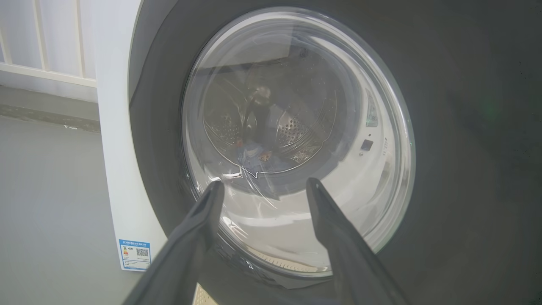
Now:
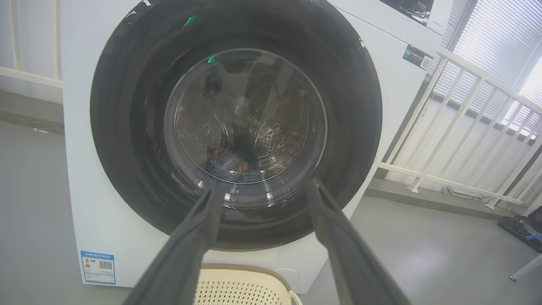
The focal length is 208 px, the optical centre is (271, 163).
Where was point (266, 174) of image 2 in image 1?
[290, 163]
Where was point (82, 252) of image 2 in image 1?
[120, 241]
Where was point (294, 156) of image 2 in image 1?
[320, 146]
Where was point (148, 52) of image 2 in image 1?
[177, 47]
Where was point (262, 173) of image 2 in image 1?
[287, 162]
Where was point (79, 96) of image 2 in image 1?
[113, 94]
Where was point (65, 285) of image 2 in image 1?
[105, 271]
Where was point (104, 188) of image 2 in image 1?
[139, 181]
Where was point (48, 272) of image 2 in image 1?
[89, 259]
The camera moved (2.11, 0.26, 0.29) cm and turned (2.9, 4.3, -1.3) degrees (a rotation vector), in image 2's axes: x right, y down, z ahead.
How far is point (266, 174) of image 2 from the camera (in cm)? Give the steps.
Same point in image 1: (290, 163)
Lens distortion: small
With the camera's turn undone = (290, 163) rotated by (-2.9, -4.3, 1.3) degrees = (274, 174)
Shift in x = 274 - 266 = 8 px, too small to triangulate
Depth by eye: about 45.6 cm
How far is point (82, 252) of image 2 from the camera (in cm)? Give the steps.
Same point in image 1: (120, 241)
Lens distortion: too large to triangulate
Depth by eye: about 42.9 cm
